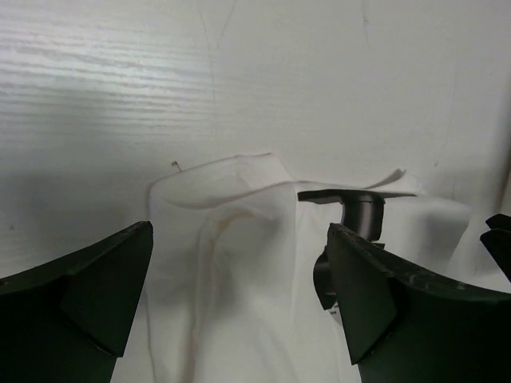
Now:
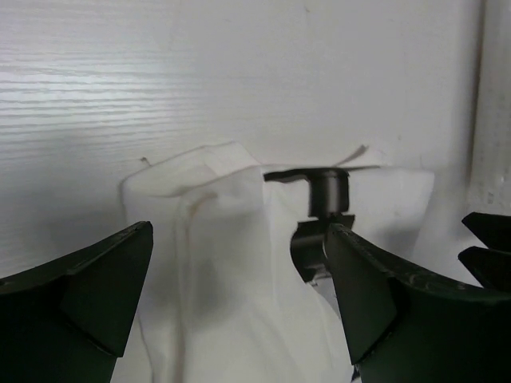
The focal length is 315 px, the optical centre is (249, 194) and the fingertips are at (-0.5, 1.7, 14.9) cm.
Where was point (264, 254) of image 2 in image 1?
[286, 274]
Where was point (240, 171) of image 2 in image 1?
[274, 186]
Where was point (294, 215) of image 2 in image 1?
[323, 238]
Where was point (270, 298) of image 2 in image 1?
[285, 318]
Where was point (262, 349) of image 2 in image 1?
[269, 368]
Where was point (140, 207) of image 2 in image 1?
[166, 214]
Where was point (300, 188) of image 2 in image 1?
[333, 211]
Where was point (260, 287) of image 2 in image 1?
[277, 306]
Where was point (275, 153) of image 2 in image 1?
[311, 170]
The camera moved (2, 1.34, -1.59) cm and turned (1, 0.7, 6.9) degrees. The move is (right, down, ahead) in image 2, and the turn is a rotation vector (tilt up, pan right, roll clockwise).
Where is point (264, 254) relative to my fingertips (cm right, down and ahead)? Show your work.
Match in image 1: (286, 274)
Lens distortion: small
Corrected for the turn = (286, 274) rotated by (-1, -0.7, -6.9) degrees = (292, 275)
Parallax in x = 292 - 264 = 28 px
Pixels from centre = 292 - 249 = 43 px
Depth = (focal length × move right - pixels from centre × move ahead) / parallax = (315 × 2 - 43 × (-1.59)) / 28 = (630 - (-68.37)) / 28 = 698.37 / 28 = 24.9 cm
Right of the camera = (x - centre x) × depth / focal length = (264 - 249) × 24.9 / 315 = 1.2 cm
Down from the camera = (y - centre y) × depth / focal length = (254 - 194) × 24.9 / 315 = 4.7 cm
From the fingertips = (right, down, depth) - fingertips = (1.2, 4.7, 24.9) - (-0.5, 1.7, 14.9) = (1.7, 3.0, 10.0) cm
Between the fingers? no
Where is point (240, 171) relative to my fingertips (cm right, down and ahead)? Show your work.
Match in image 1: (274, 186)
Lens distortion: small
Corrected for the turn = (274, 186) rotated by (-1, -0.7, -6.9) degrees = (269, 189)
Parallax in x = 269 - 240 = 29 px
Pixels from centre = 269 - 249 = 20 px
Depth = (focal length × move right - pixels from centre × move ahead) / parallax = (315 × 2 - 20 × (-1.59)) / 29 = (630 - (-31.8)) / 29 = 661.8 / 29 = 22.8 cm
Right of the camera = (x - centre x) × depth / focal length = (240 - 249) × 22.8 / 315 = -0.7 cm
Down from the camera = (y - centre y) × depth / focal length = (171 - 194) × 22.8 / 315 = -1.7 cm
From the fingertips = (right, down, depth) - fingertips = (-0.7, -1.7, 22.8) - (-0.5, 1.7, 14.9) = (-0.2, -3.4, 7.9) cm
Between the fingers? no
